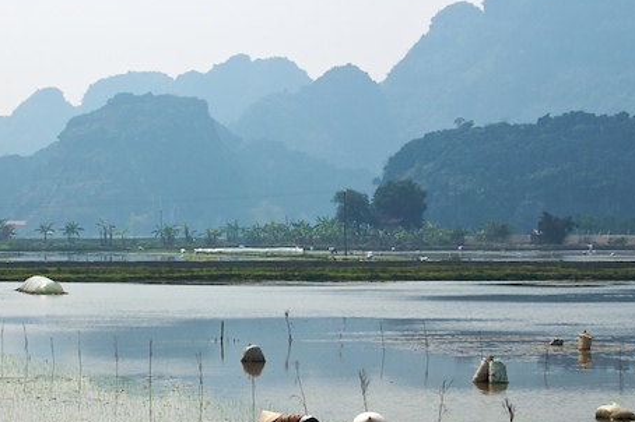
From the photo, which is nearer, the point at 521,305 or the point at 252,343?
the point at 252,343

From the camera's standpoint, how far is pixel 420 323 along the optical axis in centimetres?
6171

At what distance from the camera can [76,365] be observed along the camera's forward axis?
140 feet

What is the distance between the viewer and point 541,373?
4074 centimetres

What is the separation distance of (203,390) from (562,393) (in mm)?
9759

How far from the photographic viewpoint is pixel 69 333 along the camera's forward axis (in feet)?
185

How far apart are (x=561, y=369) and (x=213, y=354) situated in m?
12.2

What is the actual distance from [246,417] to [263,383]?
271 inches

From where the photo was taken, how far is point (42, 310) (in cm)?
7173

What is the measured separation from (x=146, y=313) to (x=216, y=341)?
18.3m

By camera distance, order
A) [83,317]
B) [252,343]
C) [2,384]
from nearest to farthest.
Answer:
[2,384] → [252,343] → [83,317]

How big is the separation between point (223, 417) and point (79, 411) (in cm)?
363

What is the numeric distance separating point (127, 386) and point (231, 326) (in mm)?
23275

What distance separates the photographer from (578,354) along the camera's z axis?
46.7m

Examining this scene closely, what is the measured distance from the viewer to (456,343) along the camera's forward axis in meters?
51.0

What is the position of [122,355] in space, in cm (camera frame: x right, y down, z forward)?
(-685, 509, 4617)

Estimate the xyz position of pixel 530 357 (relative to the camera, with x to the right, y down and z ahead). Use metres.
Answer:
(7.26, 5.00, 45.82)

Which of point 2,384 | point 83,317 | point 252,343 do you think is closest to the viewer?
point 2,384

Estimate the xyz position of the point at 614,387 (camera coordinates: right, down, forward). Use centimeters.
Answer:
(826, 494, 3752)

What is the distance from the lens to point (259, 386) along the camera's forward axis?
37771 mm

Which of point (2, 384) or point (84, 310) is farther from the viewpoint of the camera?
point (84, 310)

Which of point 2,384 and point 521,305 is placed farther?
point 521,305

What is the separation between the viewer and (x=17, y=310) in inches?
2818
